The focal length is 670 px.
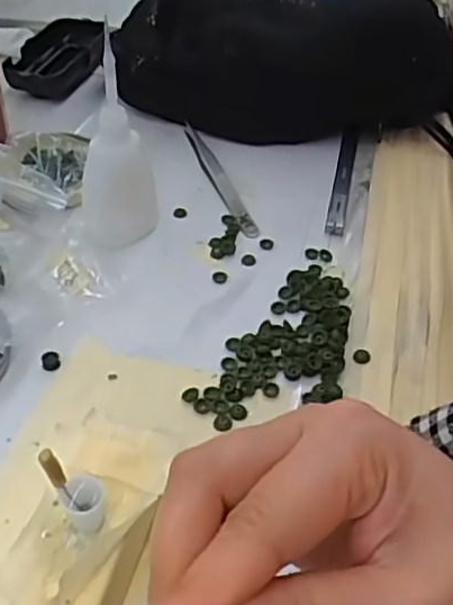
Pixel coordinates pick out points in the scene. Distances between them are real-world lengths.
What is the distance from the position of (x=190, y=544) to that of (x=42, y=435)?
5.74 inches

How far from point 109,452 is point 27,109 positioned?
0.36 m

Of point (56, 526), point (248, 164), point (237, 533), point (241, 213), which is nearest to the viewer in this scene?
point (237, 533)

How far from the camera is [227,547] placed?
16.6cm

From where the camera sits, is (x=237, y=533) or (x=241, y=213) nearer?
(x=237, y=533)

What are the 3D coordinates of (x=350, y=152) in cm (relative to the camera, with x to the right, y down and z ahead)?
(8.7, -10.6, 46.8)

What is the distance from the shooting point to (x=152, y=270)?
14.82 inches

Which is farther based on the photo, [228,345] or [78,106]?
[78,106]

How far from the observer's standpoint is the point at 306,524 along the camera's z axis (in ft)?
0.56

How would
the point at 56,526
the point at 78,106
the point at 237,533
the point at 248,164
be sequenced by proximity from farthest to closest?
1. the point at 78,106
2. the point at 248,164
3. the point at 56,526
4. the point at 237,533

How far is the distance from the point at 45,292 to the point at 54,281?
0.01 m

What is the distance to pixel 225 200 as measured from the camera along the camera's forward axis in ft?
1.40

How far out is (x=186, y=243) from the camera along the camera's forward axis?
40.1 centimetres

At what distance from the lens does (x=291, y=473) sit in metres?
0.17

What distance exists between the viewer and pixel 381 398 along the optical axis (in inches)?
12.54

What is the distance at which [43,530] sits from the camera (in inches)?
9.26

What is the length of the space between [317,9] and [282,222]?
0.515ft

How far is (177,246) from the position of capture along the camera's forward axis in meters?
0.40

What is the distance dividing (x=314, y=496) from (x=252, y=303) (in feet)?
0.64

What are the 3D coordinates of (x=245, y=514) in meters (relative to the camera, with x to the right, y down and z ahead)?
(0.005, 0.053, 0.171)

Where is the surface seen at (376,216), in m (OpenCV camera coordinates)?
(0.093, -0.053, 0.415)

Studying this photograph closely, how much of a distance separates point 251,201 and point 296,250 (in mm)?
53

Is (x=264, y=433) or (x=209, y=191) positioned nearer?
(x=264, y=433)
